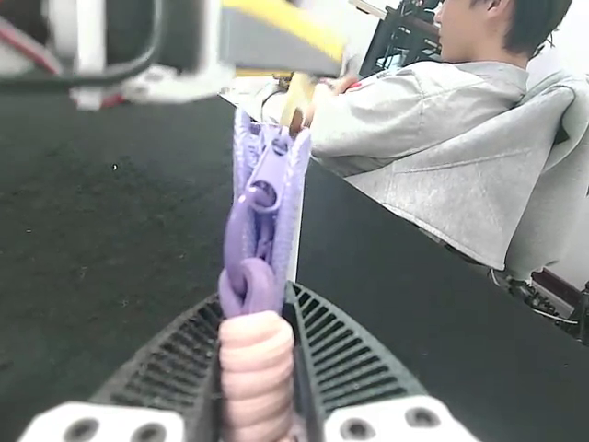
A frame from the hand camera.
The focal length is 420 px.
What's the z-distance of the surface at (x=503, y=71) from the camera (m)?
Looks like 0.660 meters.
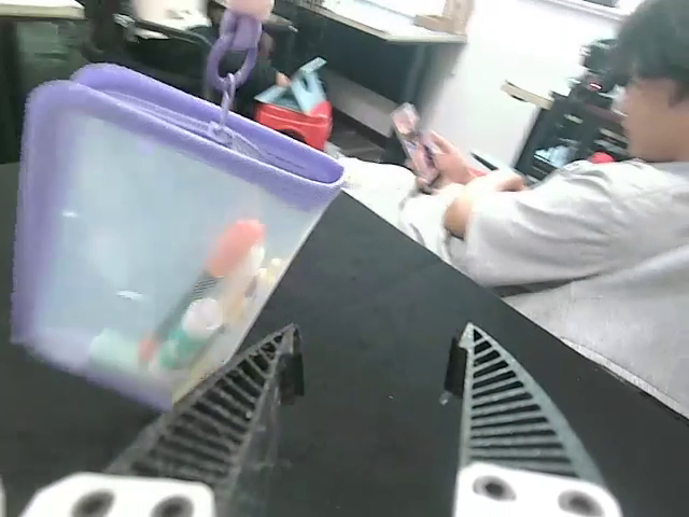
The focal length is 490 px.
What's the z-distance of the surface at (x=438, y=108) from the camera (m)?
Looks like 2.764 meters.
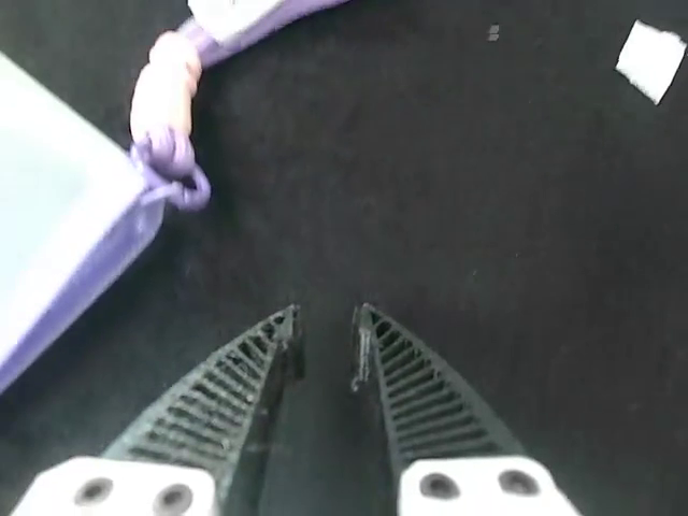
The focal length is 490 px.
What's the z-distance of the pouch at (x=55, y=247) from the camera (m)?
Looks like 0.154 meters.
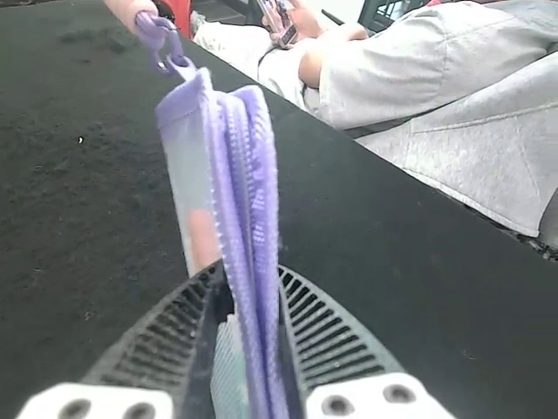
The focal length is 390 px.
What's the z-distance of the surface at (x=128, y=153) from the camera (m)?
Looks like 0.401 meters.
